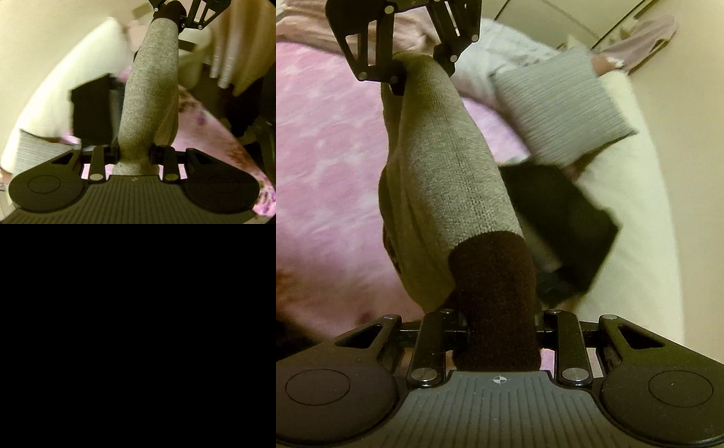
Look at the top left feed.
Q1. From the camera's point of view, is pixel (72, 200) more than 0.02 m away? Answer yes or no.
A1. yes

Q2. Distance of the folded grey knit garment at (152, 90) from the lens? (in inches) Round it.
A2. Close to 5 in.

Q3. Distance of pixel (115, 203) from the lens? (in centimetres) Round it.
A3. 4 cm, roughly.

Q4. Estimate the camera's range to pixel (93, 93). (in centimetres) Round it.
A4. 45 cm.

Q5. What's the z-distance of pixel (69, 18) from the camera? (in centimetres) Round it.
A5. Depth: 49 cm.

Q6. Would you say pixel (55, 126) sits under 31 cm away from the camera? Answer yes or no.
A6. no

